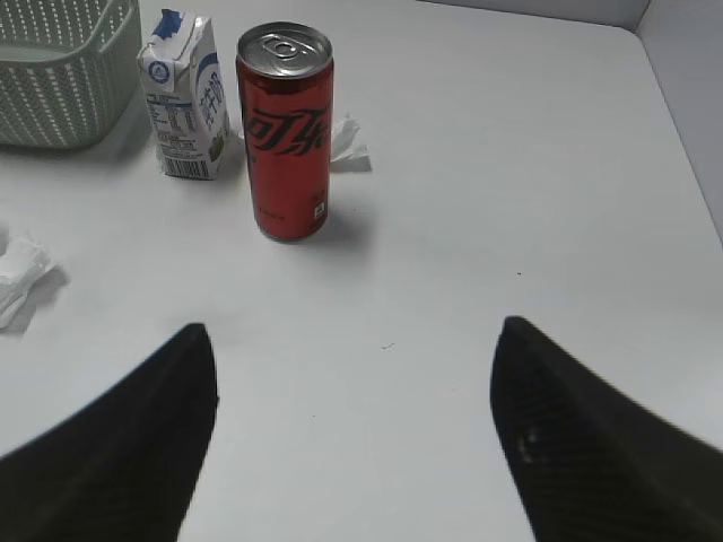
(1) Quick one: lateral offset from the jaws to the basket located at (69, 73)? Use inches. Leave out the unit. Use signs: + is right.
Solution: -7.4
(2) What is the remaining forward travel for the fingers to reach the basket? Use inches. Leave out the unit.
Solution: 11.6
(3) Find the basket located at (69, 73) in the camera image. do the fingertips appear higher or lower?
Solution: lower
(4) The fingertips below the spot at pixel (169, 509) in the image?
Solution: no
